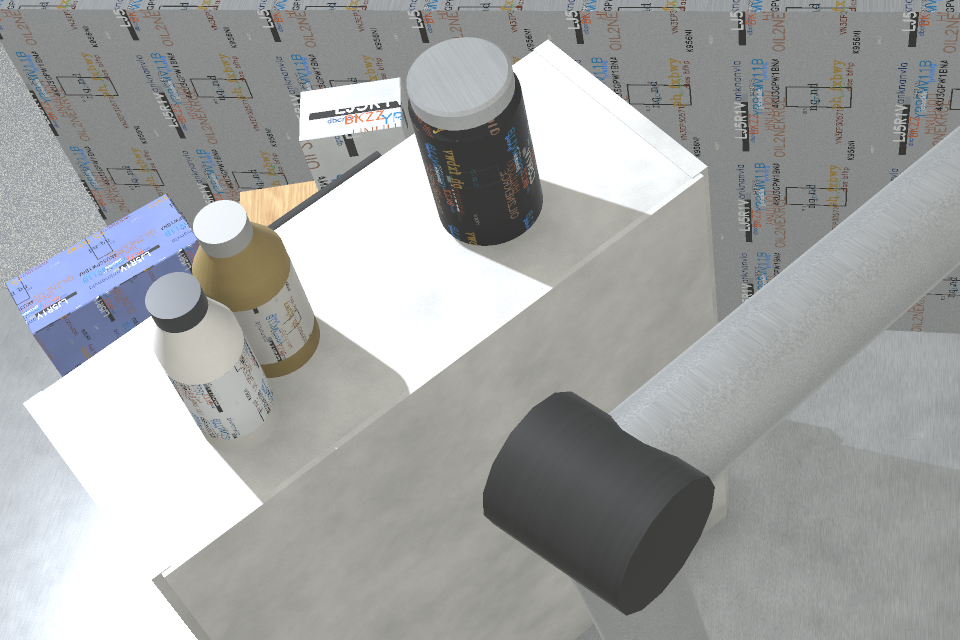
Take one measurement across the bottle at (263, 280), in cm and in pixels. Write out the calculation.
Actual size ~ 4.4 cm
Endpoints: (224, 304), (291, 263)
Apparent size = sqrt((291 - 224)**2 + (304 - 263)**2) = 79 px
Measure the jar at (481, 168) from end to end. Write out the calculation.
Actual size ~ 12.9 cm
Endpoints: (450, 40), (500, 243)
Apparent size = sqrt((500 - 450)**2 + (243 - 40)**2) = 209 px
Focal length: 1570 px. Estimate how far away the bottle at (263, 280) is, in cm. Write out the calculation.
Distance = focal length * actual size / apparent size = 1570 * 4.4 / 79 = 87.4 cm
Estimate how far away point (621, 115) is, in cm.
100.2
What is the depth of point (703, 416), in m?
0.612
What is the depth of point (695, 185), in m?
0.966
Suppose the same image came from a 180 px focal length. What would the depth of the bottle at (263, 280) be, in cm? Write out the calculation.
Distance = focal length * actual size / apparent size = 180 * 4.4 / 79 = 10.0 cm
